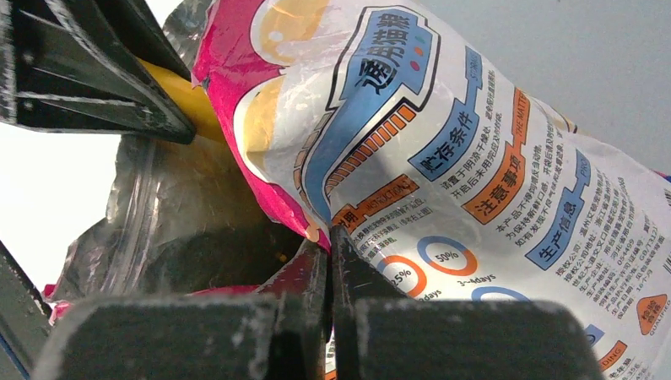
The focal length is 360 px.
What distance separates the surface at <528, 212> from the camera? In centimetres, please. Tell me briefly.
Somewhere near 13.6 centimeters.
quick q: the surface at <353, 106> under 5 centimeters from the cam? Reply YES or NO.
NO
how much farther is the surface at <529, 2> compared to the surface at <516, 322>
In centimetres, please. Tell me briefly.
About 29.8 centimeters.
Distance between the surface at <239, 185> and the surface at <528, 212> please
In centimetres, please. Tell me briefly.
17.0 centimeters
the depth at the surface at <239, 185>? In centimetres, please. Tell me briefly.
23.8 centimeters.
